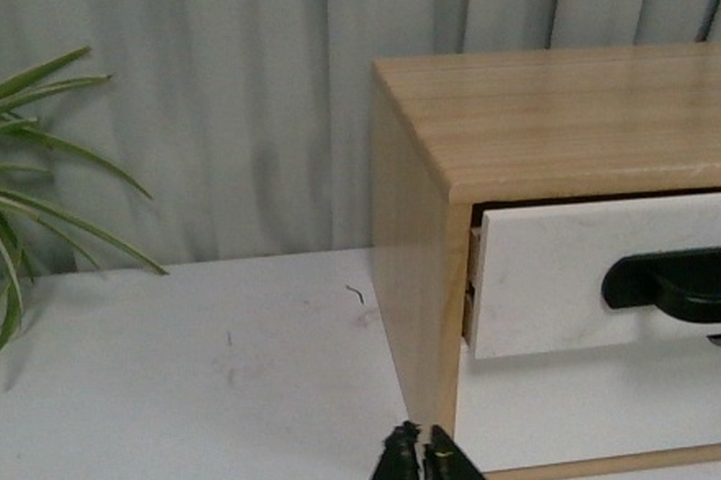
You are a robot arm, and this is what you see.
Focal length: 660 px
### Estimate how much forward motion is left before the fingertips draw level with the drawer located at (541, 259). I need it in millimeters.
Around 190 millimeters to go.

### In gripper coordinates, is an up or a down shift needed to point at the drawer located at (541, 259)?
Go down.

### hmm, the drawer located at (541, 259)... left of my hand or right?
Right, no doubt.

